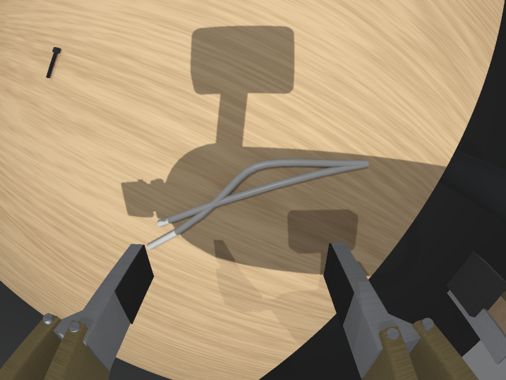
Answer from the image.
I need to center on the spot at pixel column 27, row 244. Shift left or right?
Left
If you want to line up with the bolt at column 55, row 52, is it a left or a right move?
Left
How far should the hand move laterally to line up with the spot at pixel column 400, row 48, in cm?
Right by 13.7 cm
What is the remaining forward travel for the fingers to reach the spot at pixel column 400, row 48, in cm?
About 9.5 cm
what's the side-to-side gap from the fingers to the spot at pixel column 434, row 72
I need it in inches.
Right by 7.0 in
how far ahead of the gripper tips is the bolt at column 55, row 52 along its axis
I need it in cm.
About 9.3 cm
